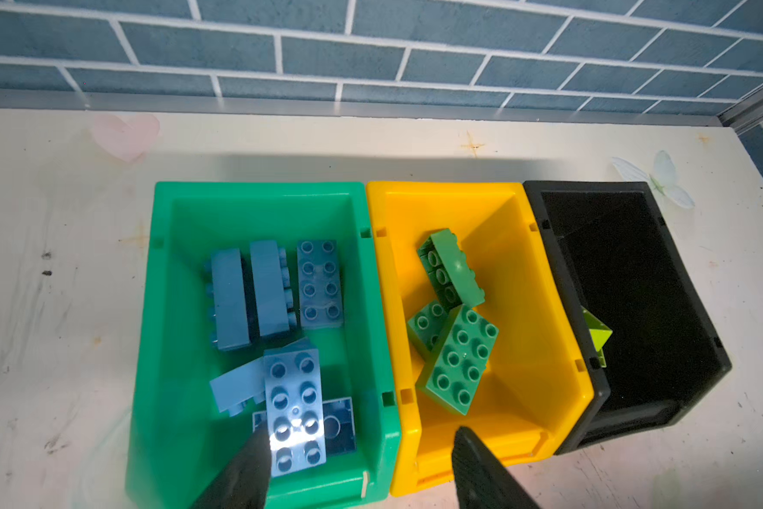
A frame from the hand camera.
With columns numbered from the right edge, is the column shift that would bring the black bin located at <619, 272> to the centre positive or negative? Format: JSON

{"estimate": "positive"}

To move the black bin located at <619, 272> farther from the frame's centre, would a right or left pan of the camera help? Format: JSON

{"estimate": "left"}

